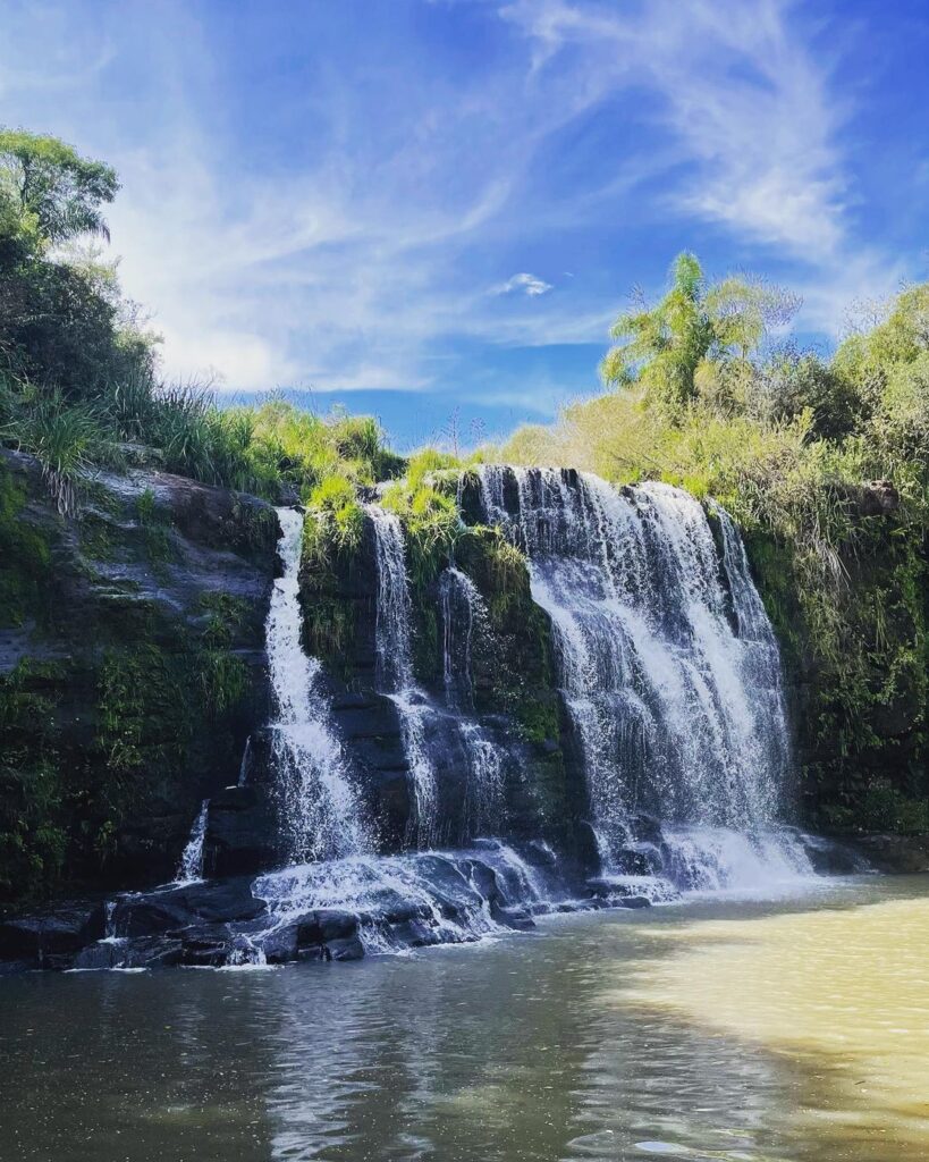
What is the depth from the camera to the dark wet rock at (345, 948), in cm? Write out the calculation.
Edges: (327, 948), (363, 948)
True span across the line of sight ≈ 35.5 cm
Span in the image = 363 - 327 = 36 px
Focal length ≈ 1020 px
Depth = focal length * true span / span in the image = 1020 * 35.5 / 36 = 1005.8 cm
